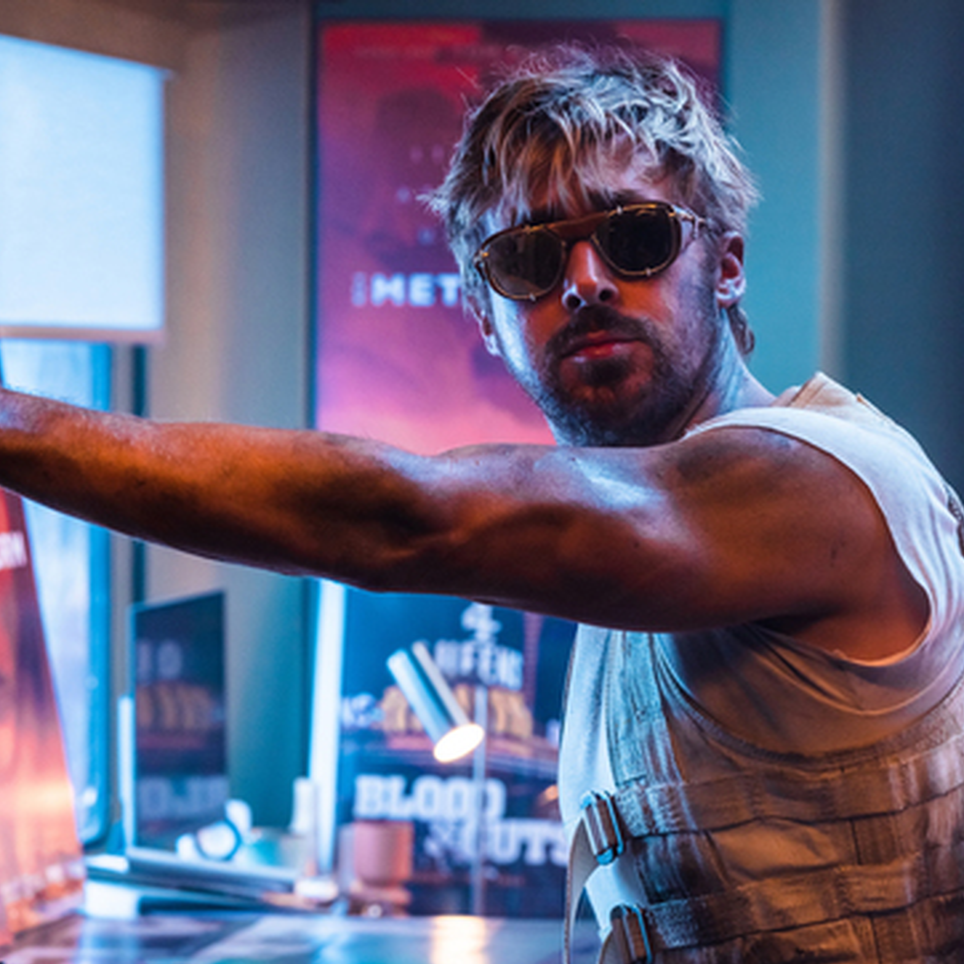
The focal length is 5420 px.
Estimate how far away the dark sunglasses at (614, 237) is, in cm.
341.3
